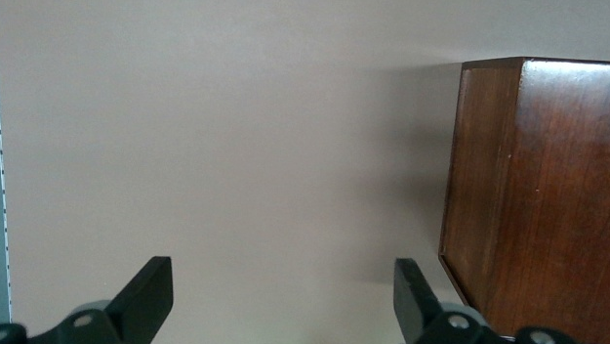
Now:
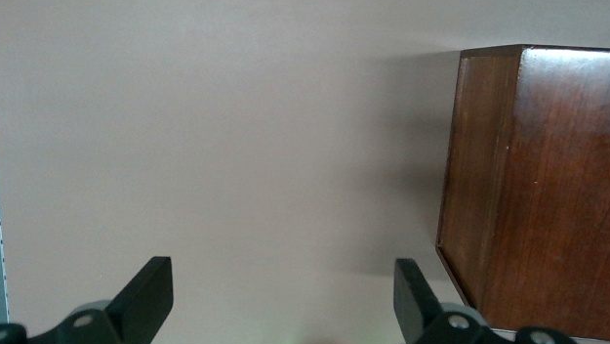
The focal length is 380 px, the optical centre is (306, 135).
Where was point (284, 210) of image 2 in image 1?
[288, 218]
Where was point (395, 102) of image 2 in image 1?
[399, 112]
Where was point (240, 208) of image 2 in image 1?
[245, 216]
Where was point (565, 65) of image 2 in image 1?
[564, 77]
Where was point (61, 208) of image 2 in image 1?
[68, 215]
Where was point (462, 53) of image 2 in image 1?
[463, 65]
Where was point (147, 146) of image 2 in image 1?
[154, 153]
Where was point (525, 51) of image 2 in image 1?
[526, 63]
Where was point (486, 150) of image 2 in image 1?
[488, 159]
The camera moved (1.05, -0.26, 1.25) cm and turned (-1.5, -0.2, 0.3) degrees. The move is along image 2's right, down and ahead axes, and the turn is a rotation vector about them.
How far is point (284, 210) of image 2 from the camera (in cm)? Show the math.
Same point in image 1: (288, 218)
Lens distortion: small
Without the rotation = (288, 218) rotated by (1.5, 0.2, -0.3) degrees = (290, 208)
Parallax in x = 290 - 284 = 6 px, too small to triangulate
Estimated depth ≈ 68.6 cm
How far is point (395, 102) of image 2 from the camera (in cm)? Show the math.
Same point in image 1: (399, 112)
Lens distortion: small
Without the rotation = (399, 112) rotated by (1.5, 0.2, -0.3) degrees = (400, 101)
Parallax in x = 400 - 395 = 5 px, too small to triangulate
Estimated depth ≈ 63.3 cm
